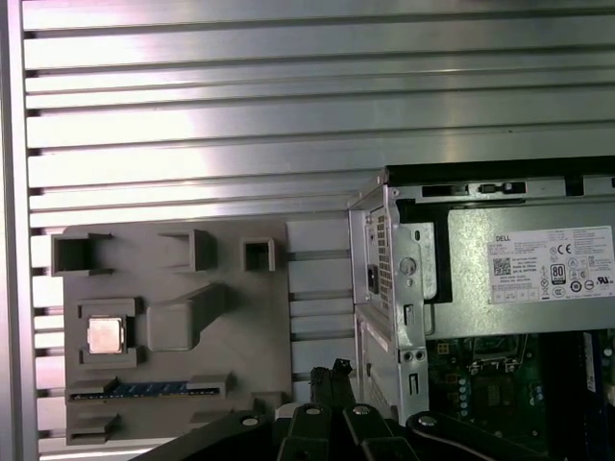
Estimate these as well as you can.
- Checking: how far is pixel x=155, y=234 from my camera right now? No need to be exact. Tell me briefly.
- Depth: 37 centimeters.
- Please determine whether pixel x=427, y=376 is closer to the camera than pixel x=412, y=53. (Y/N)
- Y.
- Length of the straight line joining the cpu at x=104, y=334 and pixel x=155, y=234? No need to be exact. Tell me briefly.
- ~10 centimeters
- Which is nearest the camera out of pixel x=202, y=328 and pixel x=197, y=101? Answer in a sentence.
- Pixel x=202, y=328 is nearer.
- Of the cpu at x=104, y=334 and pixel x=578, y=218, which one is farther from the camera? Tell me briefly.
- The cpu at x=104, y=334.
- Would you say pixel x=463, y=101 sits under 20 centimeters away from the camera? (Y/N)
- N.
